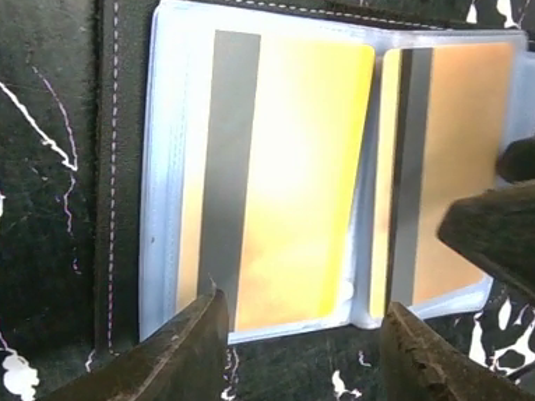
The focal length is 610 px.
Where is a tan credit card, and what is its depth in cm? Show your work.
Position in the image: (273, 146)
Endpoints: (246, 329), (289, 38)
Size in the image = √((289 − 246)² + (329 − 38)²) = 294 px
Physical size ≈ 8.4 cm
Distance = focal length × physical size ÷ size in the image = 610 × 8.4 ÷ 294 = 17.4 cm
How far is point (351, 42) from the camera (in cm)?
16.5
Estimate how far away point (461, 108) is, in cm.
18.8
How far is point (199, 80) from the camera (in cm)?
14.8
